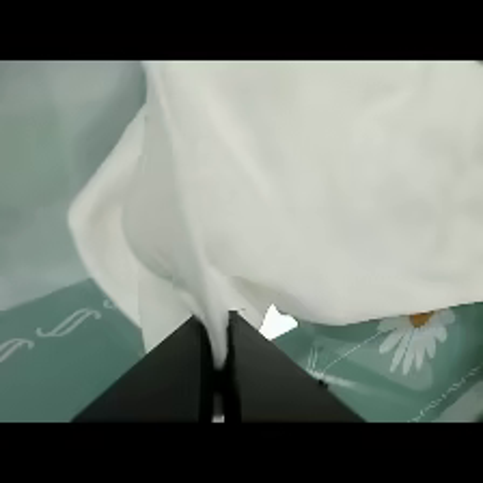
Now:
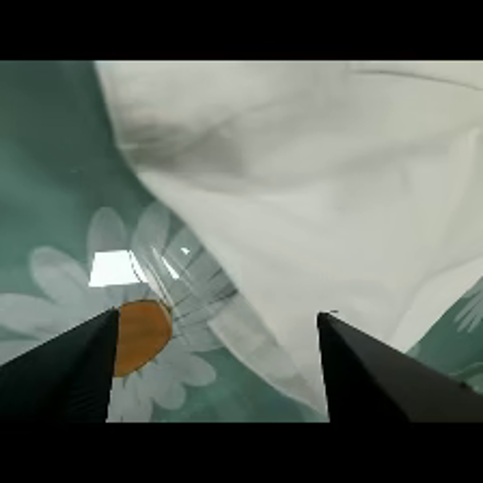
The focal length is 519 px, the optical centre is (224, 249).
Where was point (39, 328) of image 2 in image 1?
out of view
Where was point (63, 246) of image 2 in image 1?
out of view
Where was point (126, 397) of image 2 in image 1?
out of view
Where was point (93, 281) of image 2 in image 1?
out of view
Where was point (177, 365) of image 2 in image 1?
out of view
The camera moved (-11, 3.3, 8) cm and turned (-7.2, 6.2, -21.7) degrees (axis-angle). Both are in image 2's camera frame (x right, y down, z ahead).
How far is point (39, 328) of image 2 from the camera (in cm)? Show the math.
In image 1: out of view, so can't triangulate
Depth by eye ≈ 18.1 cm
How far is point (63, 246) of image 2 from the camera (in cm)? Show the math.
In image 1: out of view, so can't triangulate
Depth by eye ≈ 16.8 cm
